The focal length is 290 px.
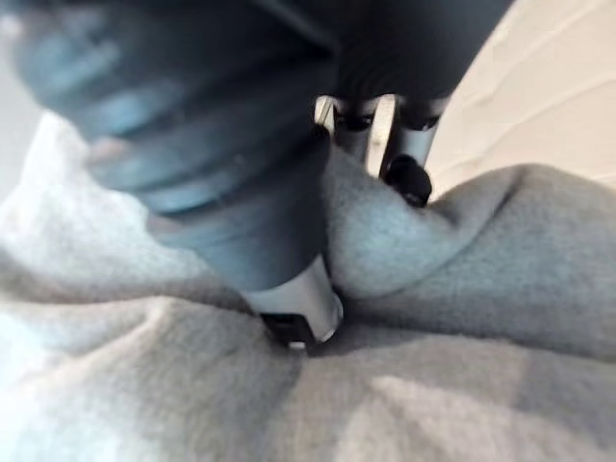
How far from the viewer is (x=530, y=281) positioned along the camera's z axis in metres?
0.08

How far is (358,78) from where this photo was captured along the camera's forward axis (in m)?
0.07

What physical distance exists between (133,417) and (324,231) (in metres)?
0.06

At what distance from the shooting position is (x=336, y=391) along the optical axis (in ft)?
0.25

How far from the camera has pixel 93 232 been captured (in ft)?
0.26

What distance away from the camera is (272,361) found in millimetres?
80

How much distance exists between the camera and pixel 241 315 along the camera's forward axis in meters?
0.08

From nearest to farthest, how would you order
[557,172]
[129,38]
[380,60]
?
[129,38] → [380,60] → [557,172]

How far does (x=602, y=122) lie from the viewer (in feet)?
1.25

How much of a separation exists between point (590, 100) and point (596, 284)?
0.51 m

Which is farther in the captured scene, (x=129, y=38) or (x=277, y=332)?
(x=277, y=332)

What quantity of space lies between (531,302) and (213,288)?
0.09 meters

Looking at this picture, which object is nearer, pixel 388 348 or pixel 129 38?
pixel 129 38

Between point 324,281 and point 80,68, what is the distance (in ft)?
0.21

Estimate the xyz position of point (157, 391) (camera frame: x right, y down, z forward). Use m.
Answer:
(-0.033, 0.035, 0.067)

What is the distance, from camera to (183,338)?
2.93 inches

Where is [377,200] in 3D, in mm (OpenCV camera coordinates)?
(21, -11, 80)

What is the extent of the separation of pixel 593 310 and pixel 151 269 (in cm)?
12.5

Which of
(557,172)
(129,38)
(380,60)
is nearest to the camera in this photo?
(129,38)

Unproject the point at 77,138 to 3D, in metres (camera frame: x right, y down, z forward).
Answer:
(-0.059, -0.028, 0.077)

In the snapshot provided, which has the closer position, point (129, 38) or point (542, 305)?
point (129, 38)

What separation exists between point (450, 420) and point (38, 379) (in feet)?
0.33

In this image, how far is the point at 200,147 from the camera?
53 mm
